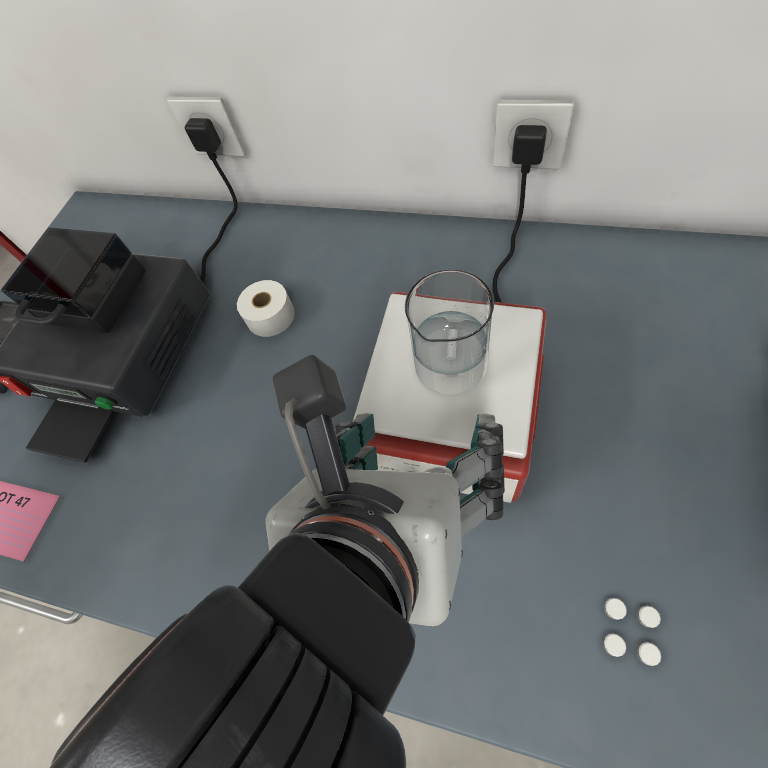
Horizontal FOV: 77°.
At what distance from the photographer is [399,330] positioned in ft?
1.62

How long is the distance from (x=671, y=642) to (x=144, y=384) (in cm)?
60.9

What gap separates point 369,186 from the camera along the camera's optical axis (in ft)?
2.31

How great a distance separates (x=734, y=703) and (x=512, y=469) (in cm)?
26.0

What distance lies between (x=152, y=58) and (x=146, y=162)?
0.19 metres

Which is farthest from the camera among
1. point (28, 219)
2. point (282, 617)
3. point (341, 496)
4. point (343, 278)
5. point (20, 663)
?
point (20, 663)

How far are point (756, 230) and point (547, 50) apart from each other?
0.36 metres

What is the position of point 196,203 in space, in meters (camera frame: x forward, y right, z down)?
(0.806, -0.314, -0.303)

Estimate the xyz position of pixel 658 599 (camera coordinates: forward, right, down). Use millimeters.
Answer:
(440, 251, 197)

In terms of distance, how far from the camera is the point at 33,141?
79.2 centimetres

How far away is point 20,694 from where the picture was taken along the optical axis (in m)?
1.28

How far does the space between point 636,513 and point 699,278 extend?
1.051 ft

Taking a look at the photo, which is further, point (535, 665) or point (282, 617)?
point (535, 665)

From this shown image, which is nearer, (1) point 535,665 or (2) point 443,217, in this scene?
(1) point 535,665

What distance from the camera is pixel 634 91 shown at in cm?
50.9

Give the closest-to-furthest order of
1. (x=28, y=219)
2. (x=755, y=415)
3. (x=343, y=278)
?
(x=755, y=415) < (x=343, y=278) < (x=28, y=219)

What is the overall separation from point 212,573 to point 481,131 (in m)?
0.60

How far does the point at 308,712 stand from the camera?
0.387 feet

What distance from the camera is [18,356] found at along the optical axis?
1.898 ft

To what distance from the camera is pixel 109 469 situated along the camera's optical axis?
0.58 metres

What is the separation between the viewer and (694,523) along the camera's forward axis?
0.47 m

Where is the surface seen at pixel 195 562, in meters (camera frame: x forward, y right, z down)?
(0.515, -0.202, 0.191)

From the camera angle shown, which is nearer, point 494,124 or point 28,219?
point 494,124
